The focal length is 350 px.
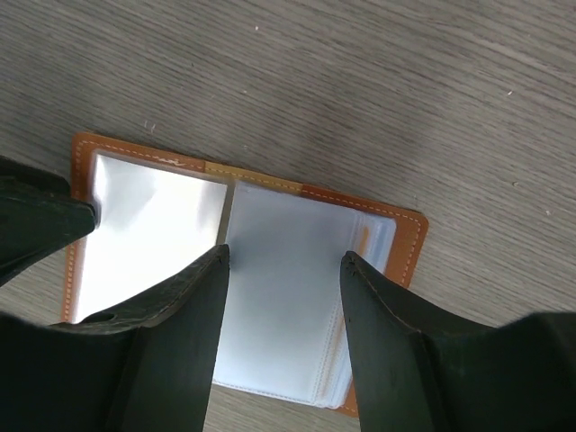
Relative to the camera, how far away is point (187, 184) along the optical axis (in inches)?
6.20

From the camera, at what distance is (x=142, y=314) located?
78 millimetres

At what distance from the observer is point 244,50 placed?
0.482 feet

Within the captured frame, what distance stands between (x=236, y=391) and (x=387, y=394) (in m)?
0.125

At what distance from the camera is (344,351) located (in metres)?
0.167

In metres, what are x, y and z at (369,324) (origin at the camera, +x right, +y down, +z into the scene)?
(0.022, 0.030, 0.096)

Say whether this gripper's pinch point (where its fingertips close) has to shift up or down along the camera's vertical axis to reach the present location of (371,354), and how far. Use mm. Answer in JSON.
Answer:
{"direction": "down", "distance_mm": 19}

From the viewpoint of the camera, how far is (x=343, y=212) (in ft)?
0.498

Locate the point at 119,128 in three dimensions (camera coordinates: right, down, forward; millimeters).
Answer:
(-77, -40, 159)

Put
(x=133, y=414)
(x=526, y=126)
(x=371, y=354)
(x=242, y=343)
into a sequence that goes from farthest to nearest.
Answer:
(x=242, y=343) → (x=526, y=126) → (x=371, y=354) → (x=133, y=414)

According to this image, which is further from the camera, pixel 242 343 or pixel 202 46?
pixel 242 343

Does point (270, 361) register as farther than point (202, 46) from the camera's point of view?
Yes

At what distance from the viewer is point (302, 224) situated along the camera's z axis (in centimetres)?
15.3

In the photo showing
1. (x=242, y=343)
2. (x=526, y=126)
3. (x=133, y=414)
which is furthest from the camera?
(x=242, y=343)

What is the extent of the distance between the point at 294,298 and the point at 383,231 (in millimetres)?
50

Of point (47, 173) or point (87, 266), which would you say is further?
point (87, 266)

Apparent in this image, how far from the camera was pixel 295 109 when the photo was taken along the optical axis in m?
0.150

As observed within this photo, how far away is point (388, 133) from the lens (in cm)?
14.8

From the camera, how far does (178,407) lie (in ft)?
0.278

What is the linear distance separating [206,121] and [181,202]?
0.125 feet

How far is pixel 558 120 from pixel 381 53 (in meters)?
0.076

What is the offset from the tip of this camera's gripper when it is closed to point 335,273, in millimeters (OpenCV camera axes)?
(23, 8, 8)

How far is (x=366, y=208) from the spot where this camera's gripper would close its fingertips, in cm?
4.3

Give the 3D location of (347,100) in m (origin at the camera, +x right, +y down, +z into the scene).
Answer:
(0.024, -0.048, 0.147)

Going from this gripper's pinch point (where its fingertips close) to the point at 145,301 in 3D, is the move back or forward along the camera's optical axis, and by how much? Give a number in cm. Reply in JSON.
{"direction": "back", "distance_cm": 6.2}

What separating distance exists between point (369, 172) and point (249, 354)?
0.337 feet

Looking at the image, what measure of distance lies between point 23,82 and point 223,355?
157 millimetres
